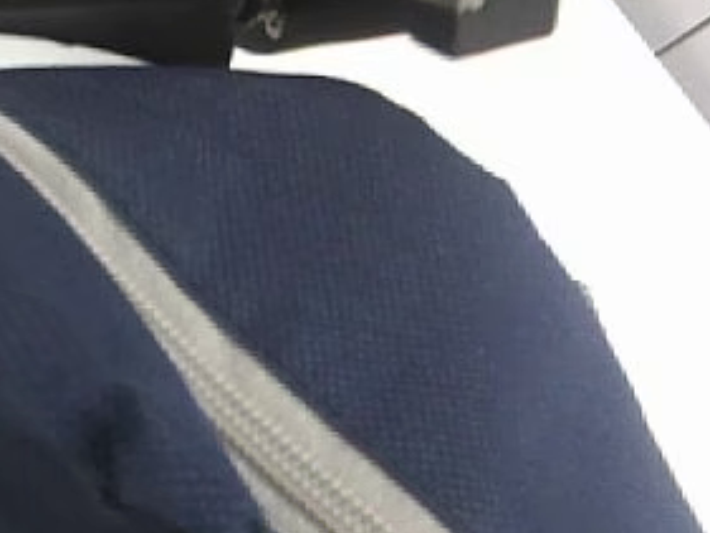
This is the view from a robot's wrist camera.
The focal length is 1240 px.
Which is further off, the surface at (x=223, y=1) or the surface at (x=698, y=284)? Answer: surface at (x=698, y=284)
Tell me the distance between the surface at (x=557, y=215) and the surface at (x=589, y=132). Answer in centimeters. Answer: 7.0
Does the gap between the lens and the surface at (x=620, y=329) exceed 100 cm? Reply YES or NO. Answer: NO
